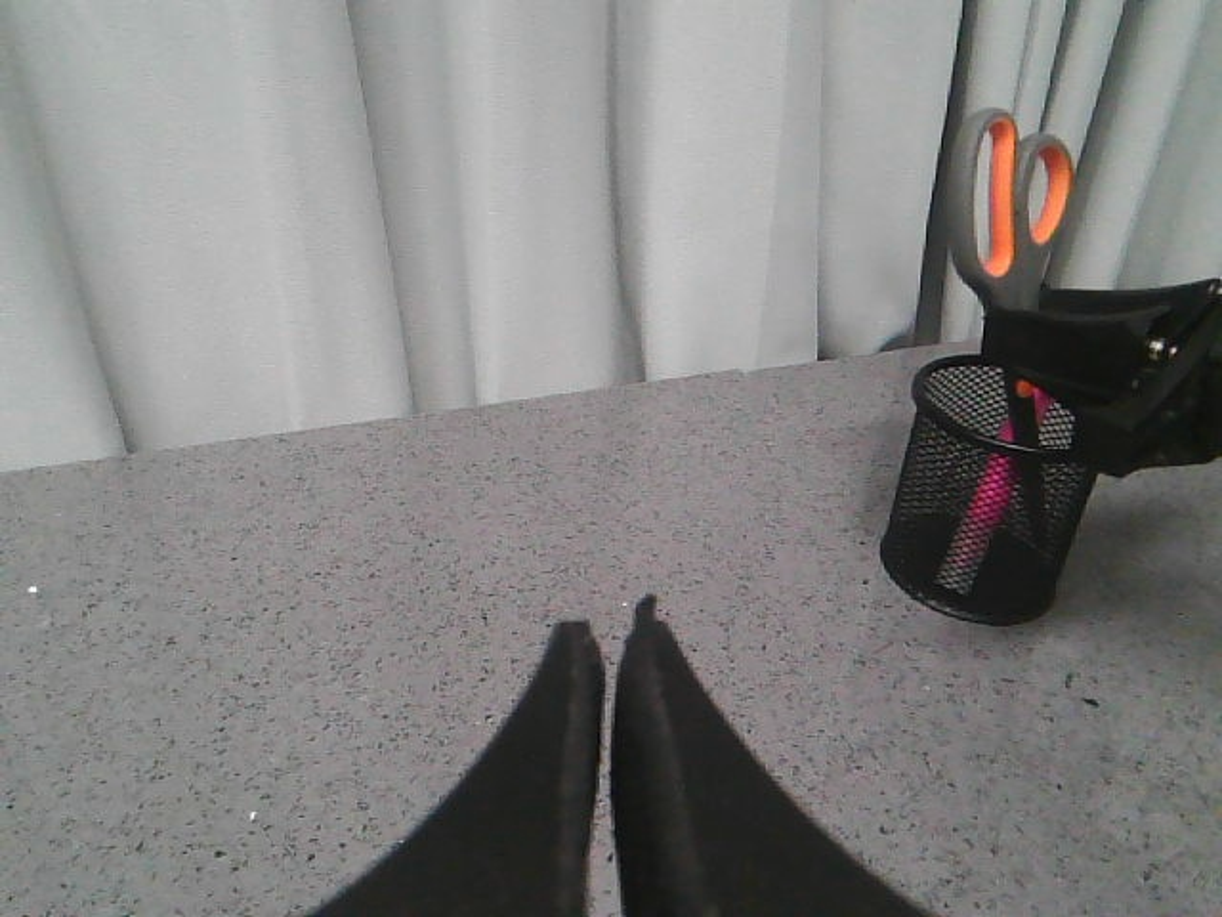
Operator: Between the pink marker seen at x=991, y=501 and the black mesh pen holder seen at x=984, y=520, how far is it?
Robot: 11 millimetres
